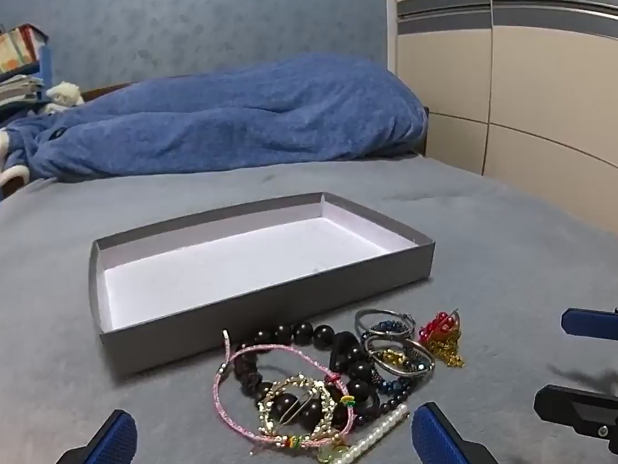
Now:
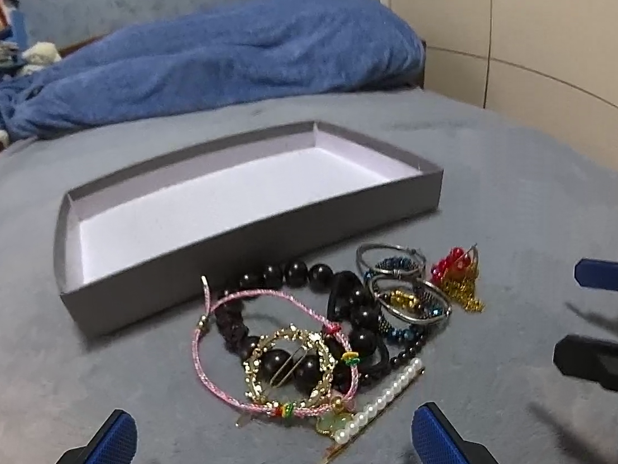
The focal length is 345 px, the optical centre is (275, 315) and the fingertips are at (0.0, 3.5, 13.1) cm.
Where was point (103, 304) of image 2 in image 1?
[134, 348]
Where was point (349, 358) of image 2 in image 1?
[347, 401]
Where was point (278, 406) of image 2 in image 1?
[287, 439]
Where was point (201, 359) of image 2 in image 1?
[221, 399]
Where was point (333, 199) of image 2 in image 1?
[337, 270]
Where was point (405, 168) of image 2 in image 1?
[401, 240]
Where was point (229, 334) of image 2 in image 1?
[245, 380]
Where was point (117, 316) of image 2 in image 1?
[146, 359]
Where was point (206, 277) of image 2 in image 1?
[227, 331]
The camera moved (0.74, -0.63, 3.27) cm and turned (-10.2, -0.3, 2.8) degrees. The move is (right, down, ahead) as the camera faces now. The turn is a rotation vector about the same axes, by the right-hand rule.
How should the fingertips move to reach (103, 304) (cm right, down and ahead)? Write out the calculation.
In image 1: (134, 348)
Lens distortion: too large to triangulate
Depth ≈ 16.7 cm
Right of the camera ≈ -9.1 cm
Down from the camera ≈ -0.5 cm
Offset = (right, down, depth) − fingertips = (-9.1, -0.5, 16.7) − (0.0, 3.5, 13.1) = (-9.1, -4.0, 3.6) cm
Would closing now pinch that exact spot? no
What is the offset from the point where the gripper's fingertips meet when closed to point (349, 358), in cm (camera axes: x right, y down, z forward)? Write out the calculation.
In image 1: (347, 401)
Lens distortion: too large to triangulate
Depth ≈ 13.5 cm
Right of the camera = (x − centre x) × depth / focal length = (349 − 275) × 13.5 / 345 = 2.9 cm
Down from the camera = (y − centre y) × depth / focal length = (358 − 315) × 13.5 / 345 = 1.7 cm
Offset = (right, down, depth) − fingertips = (2.9, 1.7, 13.5) − (0.0, 3.5, 13.1) = (2.9, -1.8, 0.4) cm
Would closing now pinch that exact spot? maybe
